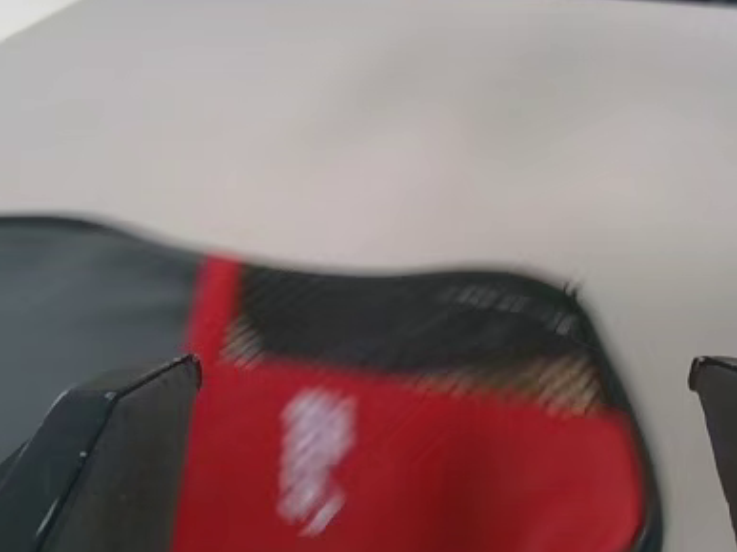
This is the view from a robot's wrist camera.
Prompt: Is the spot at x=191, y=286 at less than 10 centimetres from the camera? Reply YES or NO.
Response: NO

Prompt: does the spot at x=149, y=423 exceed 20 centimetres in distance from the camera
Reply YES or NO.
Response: NO

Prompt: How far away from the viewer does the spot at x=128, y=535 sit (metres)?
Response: About 0.076 metres.

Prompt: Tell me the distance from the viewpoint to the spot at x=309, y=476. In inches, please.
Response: It's 6.8 inches away.

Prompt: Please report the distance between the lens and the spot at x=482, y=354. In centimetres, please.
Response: It's about 23.0 centimetres away.

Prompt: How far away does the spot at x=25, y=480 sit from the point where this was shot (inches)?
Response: It's 2.6 inches away.

